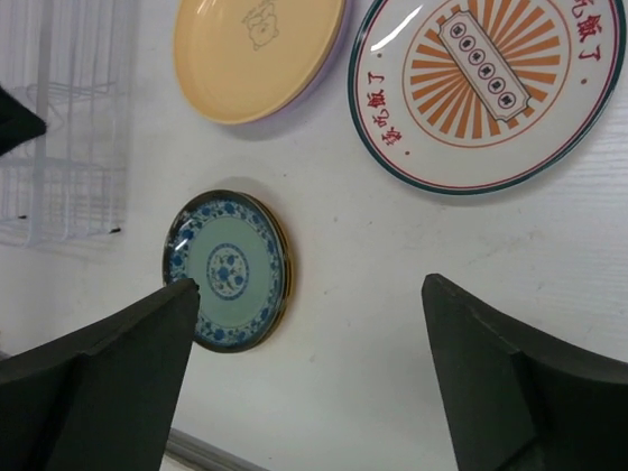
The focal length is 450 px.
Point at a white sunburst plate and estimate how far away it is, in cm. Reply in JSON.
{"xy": [486, 61], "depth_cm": 29.9}
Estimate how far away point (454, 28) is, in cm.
31.0
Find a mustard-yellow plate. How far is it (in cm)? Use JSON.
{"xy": [259, 21], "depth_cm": 41.9}
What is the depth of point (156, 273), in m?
0.495
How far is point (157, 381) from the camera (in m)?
0.112
